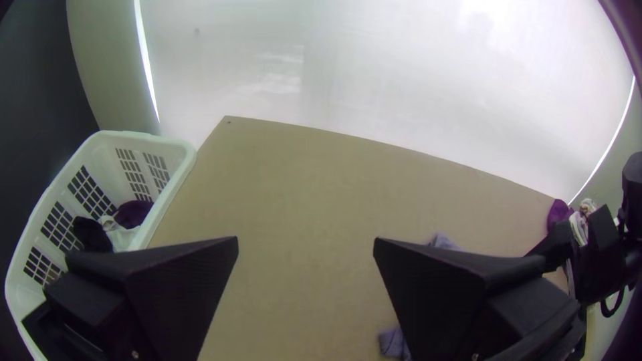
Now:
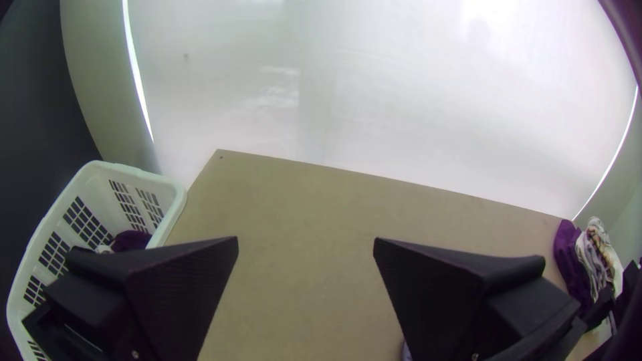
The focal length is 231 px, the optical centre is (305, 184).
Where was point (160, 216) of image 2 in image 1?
[166, 180]
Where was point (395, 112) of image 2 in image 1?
[394, 85]
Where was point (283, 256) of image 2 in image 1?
[290, 207]
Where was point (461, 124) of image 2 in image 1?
[456, 100]
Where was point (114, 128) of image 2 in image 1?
[118, 104]
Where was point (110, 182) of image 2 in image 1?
[117, 150]
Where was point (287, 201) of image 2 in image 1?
[293, 160]
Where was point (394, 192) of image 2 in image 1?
[392, 156]
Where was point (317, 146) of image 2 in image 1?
[320, 116]
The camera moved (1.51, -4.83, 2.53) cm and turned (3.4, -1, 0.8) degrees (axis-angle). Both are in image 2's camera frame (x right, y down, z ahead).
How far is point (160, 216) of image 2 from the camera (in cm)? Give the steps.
Match in image 1: (166, 180)
Lens distortion: too large to triangulate
Estimated depth ≈ 46.1 cm
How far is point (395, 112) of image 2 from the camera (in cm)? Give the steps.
Match in image 1: (394, 85)
Lens distortion: too large to triangulate
Estimated depth ≈ 46.7 cm
